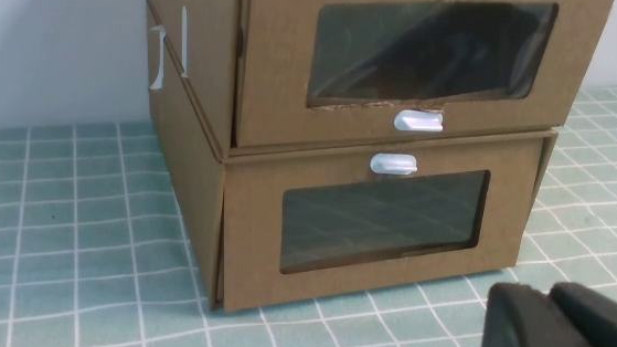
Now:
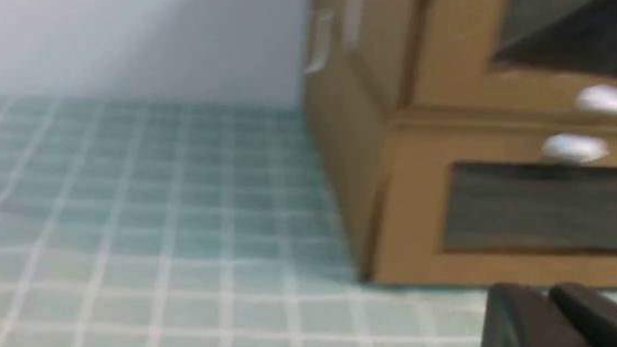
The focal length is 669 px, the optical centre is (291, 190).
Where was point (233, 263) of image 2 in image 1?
[82, 311]
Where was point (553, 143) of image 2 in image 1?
[374, 163]
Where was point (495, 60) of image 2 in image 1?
[313, 97]
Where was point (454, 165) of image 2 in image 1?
[286, 194]
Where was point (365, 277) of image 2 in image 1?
[215, 307]
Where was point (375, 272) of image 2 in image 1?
[223, 301]
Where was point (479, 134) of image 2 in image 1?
[306, 164]
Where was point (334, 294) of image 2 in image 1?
[187, 330]
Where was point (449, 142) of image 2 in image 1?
[278, 175]
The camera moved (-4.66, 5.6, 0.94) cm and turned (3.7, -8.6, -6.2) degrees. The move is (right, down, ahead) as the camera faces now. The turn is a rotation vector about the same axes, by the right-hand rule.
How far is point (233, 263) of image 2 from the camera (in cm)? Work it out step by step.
Same point in image 1: (82, 311)
Lens distortion: small
With the camera's turn undone = (82, 311) rotated by (-3.7, 8.6, 6.2) degrees = (172, 333)
Disparity in y = 333 − 263 = 70 px
Pixels from centre = 333 − 190 = 143 px
Depth = (focal length × move down − pixels from centre × move ahead) ÷ disparity = (669 × 5.6 − 143 × 0.94) ÷ 70 = (3746.4 − 134.42) ÷ 70 = 3611.98 ÷ 70 = 51.6 cm
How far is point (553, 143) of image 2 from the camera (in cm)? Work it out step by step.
Same point in image 1: (374, 163)
Lens distortion: small
With the camera's turn undone = (374, 163) rotated by (-3.7, 8.6, 6.2) degrees = (479, 221)
Disparity in y = 221 − 143 = 78 px
Pixels from centre = 221 − 190 = 31 px
Depth = (focal length × move down − pixels from centre × move ahead) ÷ disparity = (669 × 5.6 − 31 × 0.94) ÷ 78 = (3746.4 − 29.14) ÷ 78 = 3717.26 ÷ 78 = 47.7 cm
